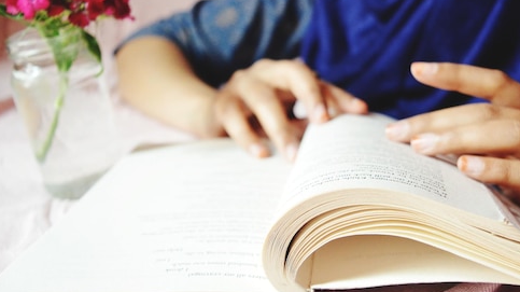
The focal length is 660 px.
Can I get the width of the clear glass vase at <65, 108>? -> Roughly 67 mm.
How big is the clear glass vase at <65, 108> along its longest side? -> Around 130 mm long.
